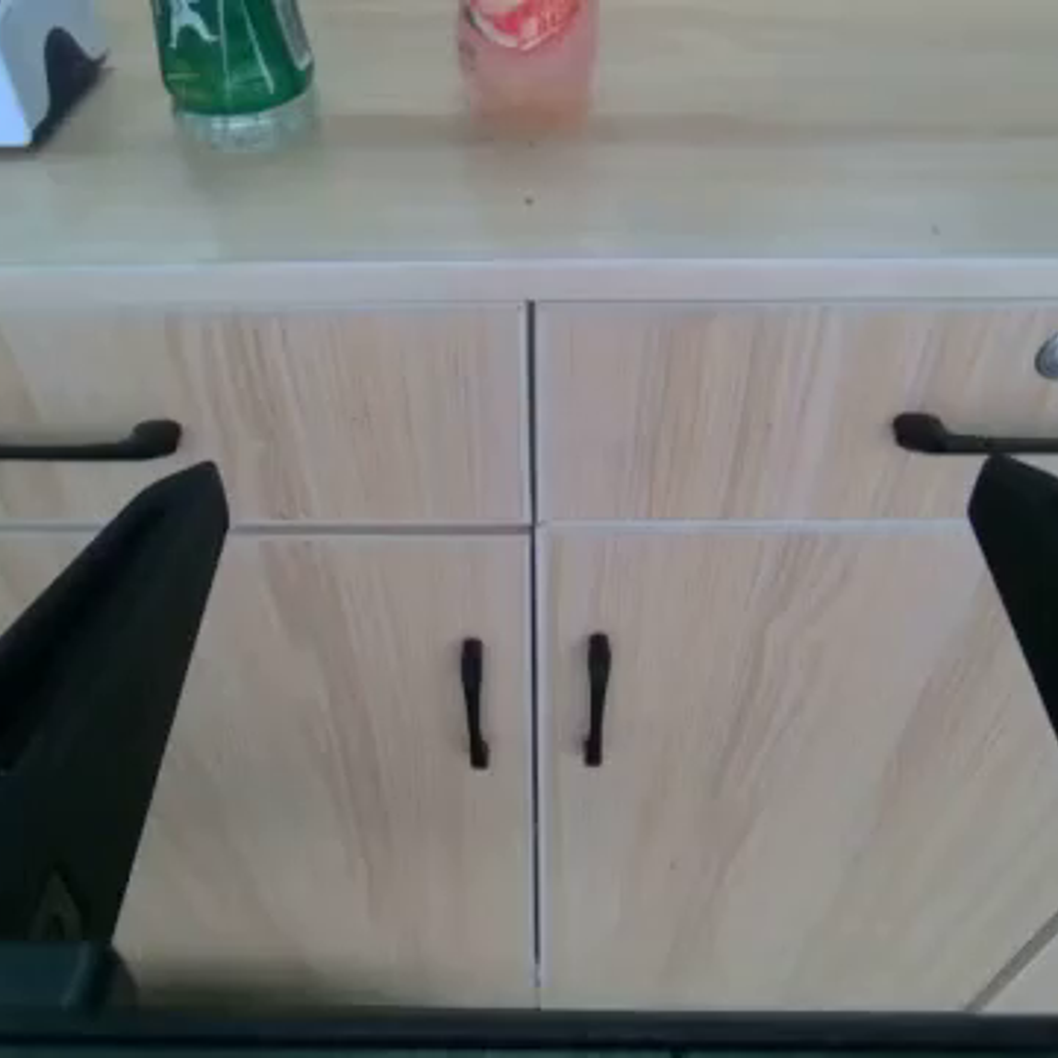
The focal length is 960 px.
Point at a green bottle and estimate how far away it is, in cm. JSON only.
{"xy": [230, 42], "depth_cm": 44.9}
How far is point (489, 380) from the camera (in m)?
0.466
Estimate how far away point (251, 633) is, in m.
0.615
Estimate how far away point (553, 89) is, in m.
0.494
